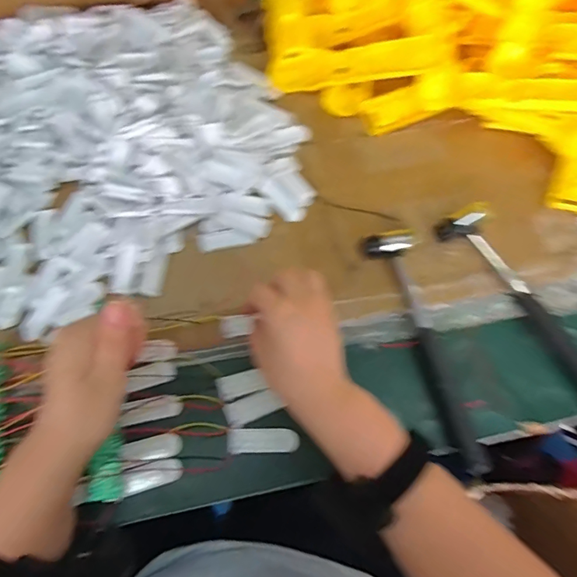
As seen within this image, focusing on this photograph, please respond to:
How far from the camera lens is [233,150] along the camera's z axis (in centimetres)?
48.0

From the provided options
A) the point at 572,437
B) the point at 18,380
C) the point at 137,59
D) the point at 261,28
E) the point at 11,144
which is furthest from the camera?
the point at 572,437

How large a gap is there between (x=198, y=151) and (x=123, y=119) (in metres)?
0.088

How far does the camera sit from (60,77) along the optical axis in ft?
1.487

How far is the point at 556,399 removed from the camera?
436mm

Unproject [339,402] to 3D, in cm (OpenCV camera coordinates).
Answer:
(3.7, 8.5, 32.8)

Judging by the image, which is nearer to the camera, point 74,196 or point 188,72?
point 74,196

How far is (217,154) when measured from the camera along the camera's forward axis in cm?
47.4

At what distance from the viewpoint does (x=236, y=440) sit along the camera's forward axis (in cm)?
39.0

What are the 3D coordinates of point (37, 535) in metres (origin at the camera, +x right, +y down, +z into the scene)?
(-0.168, 0.164, 0.275)

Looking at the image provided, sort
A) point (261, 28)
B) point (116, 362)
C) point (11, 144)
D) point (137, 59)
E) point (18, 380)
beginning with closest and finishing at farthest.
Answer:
point (116, 362)
point (18, 380)
point (11, 144)
point (137, 59)
point (261, 28)

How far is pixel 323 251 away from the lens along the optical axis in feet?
1.547

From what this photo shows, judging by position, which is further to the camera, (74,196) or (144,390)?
(74,196)

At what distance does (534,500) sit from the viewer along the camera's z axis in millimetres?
972

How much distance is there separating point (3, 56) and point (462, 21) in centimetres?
56.3

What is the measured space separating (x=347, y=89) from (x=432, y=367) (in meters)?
0.353

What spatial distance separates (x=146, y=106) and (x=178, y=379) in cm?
30.0

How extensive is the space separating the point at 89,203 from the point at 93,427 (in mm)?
267

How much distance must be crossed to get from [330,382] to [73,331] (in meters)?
0.193

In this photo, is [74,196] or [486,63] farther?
[486,63]

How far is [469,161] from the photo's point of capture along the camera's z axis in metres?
0.533

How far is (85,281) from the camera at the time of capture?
42.1 centimetres

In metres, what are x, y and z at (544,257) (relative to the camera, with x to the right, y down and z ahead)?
(0.268, -0.033, 0.485)
